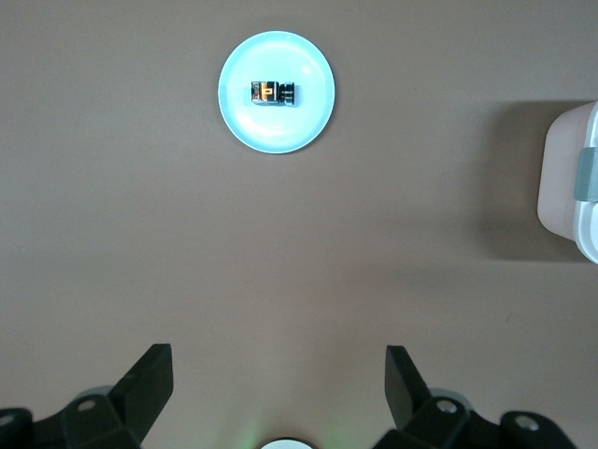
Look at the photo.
What distance is the spot at column 562, row 181 from the camera at? Answer: 506 mm
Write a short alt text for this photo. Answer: Robot gripper facing a small object on a plate
what is distance of the spot at column 563, row 123 to the camera Answer: 517 mm
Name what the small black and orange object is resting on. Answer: A round, light blue plate
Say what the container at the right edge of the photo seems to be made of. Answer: Plastic
Guess how far the spot at column 56, row 160 is from the lens. Answer: 625 mm
The spot at column 316, row 259 and the spot at pixel column 273, row 93: which of them is farther from the lens? Answer: the spot at column 316, row 259
